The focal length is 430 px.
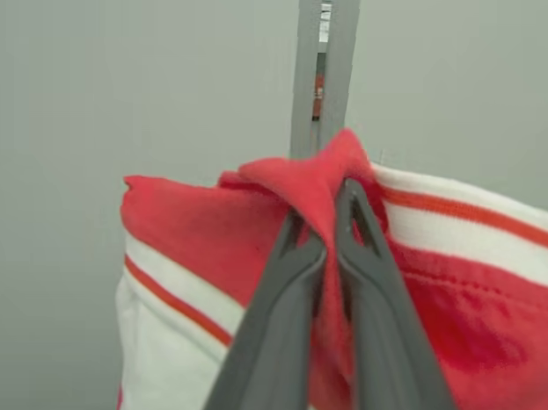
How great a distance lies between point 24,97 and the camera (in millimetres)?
434

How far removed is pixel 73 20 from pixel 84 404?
547mm

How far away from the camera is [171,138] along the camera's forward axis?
486 mm

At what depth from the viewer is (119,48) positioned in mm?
430

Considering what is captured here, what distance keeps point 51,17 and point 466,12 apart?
0.456m

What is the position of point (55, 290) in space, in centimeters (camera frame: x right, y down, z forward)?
(-26.5, 10.3, 55.4)

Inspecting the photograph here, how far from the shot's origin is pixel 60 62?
42.5 centimetres

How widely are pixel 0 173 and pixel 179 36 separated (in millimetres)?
237

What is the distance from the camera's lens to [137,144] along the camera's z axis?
18.98 inches

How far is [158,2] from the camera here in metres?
0.417

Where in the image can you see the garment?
(521, 326)

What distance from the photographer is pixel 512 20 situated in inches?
20.11

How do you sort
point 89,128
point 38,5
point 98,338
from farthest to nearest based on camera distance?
point 98,338, point 89,128, point 38,5

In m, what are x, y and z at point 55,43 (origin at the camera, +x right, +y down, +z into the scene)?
(-0.209, -0.156, 0.415)

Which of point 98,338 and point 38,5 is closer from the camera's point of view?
point 38,5

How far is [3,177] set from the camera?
18.49 inches

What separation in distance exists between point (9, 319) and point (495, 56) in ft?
2.300
